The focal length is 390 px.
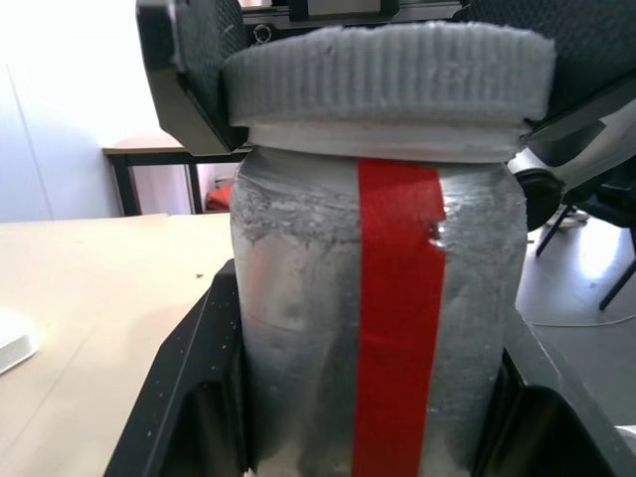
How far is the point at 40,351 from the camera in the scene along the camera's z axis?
0.342m

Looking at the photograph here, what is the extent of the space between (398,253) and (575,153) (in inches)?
10.29

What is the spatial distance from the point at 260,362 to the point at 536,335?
0.153ft

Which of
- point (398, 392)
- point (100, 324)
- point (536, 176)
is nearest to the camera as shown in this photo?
point (398, 392)

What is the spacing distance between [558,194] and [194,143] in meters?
0.277

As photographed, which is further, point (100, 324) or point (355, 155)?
point (100, 324)

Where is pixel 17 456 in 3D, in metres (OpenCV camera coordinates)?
(-0.194, 0.140, 0.250)

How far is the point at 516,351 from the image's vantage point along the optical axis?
6.3 cm

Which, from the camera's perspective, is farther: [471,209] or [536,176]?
[536,176]

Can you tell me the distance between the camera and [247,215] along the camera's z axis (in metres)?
0.061

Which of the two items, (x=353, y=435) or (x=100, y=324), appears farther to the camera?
(x=100, y=324)

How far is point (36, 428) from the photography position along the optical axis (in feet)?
0.882

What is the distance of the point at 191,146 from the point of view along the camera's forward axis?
0.238 ft

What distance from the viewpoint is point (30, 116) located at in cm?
91.7

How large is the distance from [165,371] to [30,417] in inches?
12.02

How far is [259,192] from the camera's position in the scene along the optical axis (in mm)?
60

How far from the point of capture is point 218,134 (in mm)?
66

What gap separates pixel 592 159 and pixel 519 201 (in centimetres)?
25.0

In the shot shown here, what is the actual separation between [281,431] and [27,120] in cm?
112.5

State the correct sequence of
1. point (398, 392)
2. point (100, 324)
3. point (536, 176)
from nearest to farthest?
1. point (398, 392)
2. point (536, 176)
3. point (100, 324)

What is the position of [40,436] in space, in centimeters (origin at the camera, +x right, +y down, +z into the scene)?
(-18.9, 13.4, 26.3)

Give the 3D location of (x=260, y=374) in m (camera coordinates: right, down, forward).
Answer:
(-0.009, 0.021, 0.062)

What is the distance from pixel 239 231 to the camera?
2.44 inches
